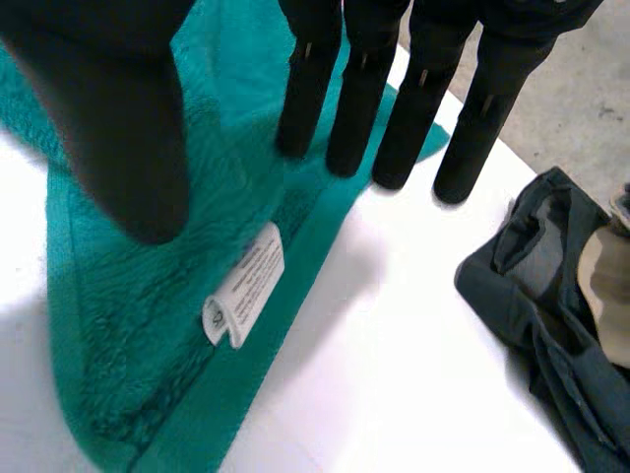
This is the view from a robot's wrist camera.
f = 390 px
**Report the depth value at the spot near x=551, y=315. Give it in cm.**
22.2 centimeters from the camera.

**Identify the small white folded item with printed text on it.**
It is a fabric care label.

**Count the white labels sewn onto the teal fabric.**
There is one white label.

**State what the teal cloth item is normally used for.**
Drying or wiping things.

